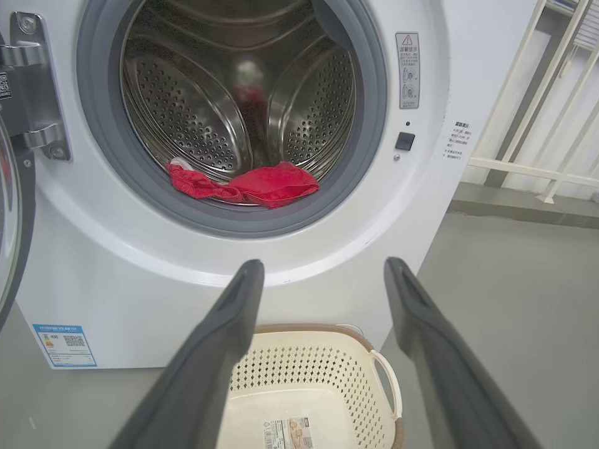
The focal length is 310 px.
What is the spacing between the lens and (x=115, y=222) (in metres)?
0.418

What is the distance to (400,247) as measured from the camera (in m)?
0.474

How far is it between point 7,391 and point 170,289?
1.196 ft

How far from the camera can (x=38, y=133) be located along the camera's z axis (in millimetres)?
324

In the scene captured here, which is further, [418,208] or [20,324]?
[20,324]

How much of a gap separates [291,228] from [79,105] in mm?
286

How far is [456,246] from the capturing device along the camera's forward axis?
46.12 inches

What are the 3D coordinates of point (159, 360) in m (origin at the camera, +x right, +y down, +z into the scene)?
(-0.249, 0.244, 0.546)

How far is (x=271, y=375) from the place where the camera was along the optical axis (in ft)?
1.848

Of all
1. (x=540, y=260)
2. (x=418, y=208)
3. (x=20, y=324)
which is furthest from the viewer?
(x=540, y=260)

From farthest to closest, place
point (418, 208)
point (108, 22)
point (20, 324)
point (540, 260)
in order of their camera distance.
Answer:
point (540, 260) → point (20, 324) → point (418, 208) → point (108, 22)

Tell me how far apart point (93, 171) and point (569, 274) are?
5.085 ft

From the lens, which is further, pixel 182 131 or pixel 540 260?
pixel 540 260

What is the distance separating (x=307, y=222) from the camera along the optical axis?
1.484 feet

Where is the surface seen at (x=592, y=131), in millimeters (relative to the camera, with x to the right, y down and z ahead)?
(1511, -487, 1434)

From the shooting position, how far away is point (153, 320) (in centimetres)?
49.2

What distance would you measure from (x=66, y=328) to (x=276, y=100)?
58.2 centimetres

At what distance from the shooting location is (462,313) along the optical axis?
83.3cm

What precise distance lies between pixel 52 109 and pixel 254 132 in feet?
1.461

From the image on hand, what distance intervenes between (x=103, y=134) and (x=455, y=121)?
42.2 centimetres

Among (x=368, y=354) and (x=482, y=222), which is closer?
(x=368, y=354)

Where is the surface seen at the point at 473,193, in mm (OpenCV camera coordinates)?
(937, -168, 1575)

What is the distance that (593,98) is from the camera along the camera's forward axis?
1378 millimetres
